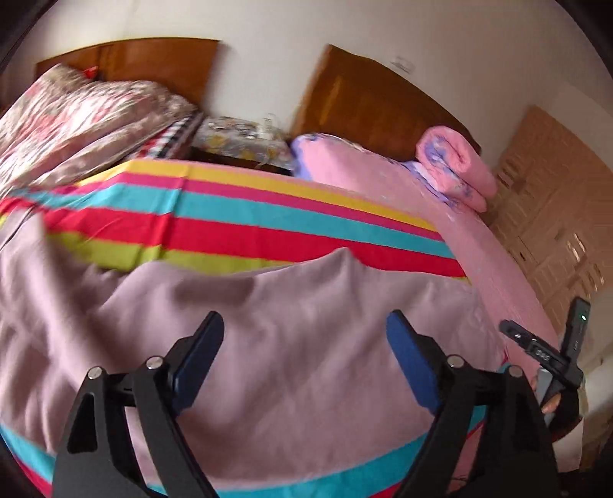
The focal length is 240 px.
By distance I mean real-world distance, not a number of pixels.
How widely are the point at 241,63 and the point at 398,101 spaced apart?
1010mm

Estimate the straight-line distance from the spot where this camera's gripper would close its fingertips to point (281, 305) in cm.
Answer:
12.4

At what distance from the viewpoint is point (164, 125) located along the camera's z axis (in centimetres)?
84.7

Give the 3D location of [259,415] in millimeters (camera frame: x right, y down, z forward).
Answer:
(-40, 143, 168)

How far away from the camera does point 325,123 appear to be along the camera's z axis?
4.209 ft

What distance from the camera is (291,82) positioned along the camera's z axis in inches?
46.43

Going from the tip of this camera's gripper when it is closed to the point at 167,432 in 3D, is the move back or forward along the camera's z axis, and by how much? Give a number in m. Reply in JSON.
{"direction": "back", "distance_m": 0.090}

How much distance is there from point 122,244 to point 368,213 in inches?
17.89

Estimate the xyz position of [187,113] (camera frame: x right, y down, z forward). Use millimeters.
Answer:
(-631, -737, 1002)

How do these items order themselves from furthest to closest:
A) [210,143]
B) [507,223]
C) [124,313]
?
[507,223], [210,143], [124,313]

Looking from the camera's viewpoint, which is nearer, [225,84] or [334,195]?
[334,195]

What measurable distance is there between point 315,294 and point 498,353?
16.61 inches

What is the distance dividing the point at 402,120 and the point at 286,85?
79.9 cm

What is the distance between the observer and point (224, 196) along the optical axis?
358 mm

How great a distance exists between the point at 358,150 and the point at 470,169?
0.72 metres

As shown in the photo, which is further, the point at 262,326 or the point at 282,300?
the point at 282,300

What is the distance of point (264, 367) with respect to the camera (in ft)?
0.65

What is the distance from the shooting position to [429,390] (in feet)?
0.22

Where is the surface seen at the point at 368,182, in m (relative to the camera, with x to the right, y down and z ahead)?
(0.270, -0.294, 0.962)

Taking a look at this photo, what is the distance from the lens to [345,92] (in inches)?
45.96

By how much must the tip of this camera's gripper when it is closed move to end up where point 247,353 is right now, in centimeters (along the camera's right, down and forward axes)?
(-5.3, 5.9, 7.1)

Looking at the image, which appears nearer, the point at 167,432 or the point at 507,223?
the point at 167,432

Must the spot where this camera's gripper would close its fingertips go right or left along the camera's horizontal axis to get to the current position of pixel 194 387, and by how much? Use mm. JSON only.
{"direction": "left", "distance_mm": 42}

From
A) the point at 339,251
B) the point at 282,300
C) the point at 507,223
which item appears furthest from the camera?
the point at 507,223

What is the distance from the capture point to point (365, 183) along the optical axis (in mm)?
943

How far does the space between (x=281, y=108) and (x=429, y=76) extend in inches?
44.41

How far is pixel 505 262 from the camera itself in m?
1.16
